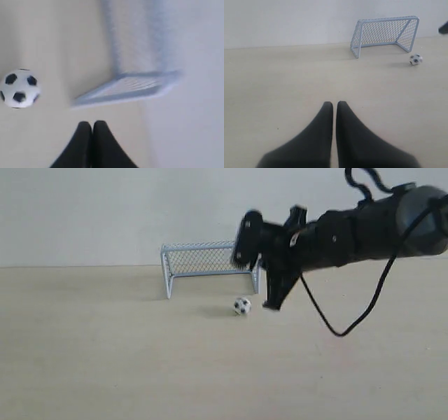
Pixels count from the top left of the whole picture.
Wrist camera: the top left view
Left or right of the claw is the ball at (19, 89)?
left
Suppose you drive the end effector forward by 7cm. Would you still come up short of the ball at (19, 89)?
yes
